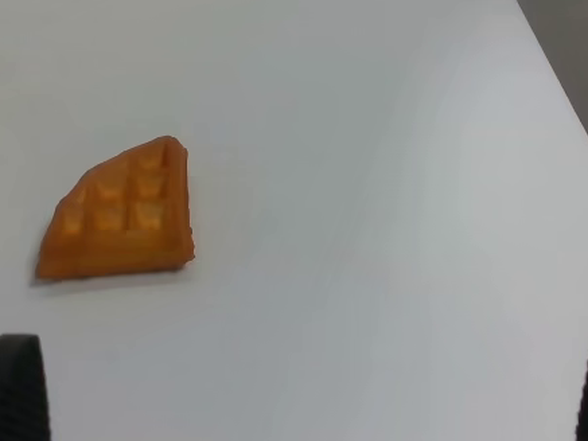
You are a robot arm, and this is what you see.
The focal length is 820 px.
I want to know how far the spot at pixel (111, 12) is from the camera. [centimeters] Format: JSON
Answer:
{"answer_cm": 61.6}
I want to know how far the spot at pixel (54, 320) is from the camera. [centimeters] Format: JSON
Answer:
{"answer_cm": 44.5}
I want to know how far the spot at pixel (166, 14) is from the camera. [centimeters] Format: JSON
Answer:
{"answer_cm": 61.6}
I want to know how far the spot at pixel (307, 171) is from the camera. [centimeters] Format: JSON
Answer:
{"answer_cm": 51.9}
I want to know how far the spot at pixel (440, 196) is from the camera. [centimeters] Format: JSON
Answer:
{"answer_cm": 50.9}
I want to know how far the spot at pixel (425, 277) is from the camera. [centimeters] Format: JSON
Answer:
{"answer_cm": 46.9}
